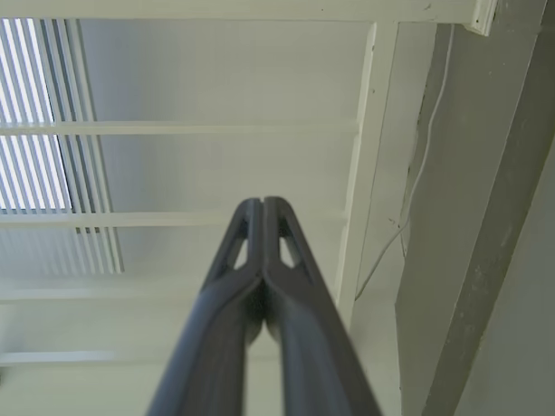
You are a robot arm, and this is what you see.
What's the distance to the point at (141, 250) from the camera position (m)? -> around 1.160 m
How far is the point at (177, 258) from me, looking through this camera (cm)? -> around 118.4 cm
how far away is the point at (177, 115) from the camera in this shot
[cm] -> around 101.4 cm
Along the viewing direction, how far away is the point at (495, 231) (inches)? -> around 30.5 in
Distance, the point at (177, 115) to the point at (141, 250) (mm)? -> around 382 mm
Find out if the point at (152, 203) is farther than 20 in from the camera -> yes
